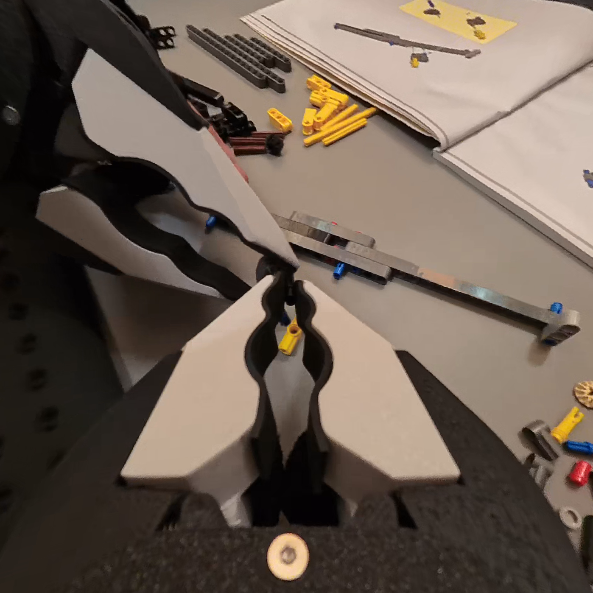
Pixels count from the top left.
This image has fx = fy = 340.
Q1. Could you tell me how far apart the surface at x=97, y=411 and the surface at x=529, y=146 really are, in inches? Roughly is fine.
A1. The distance is about 12 inches.

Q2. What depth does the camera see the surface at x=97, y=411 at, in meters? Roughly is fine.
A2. Depth: 0.15 meters.

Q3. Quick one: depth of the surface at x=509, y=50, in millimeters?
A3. Depth: 291 millimeters.

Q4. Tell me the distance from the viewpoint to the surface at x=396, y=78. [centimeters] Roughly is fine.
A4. 28 centimeters, roughly.

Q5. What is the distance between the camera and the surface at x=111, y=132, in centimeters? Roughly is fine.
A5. It's about 13 centimeters away.

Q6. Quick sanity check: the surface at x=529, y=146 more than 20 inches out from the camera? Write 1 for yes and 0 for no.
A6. 0

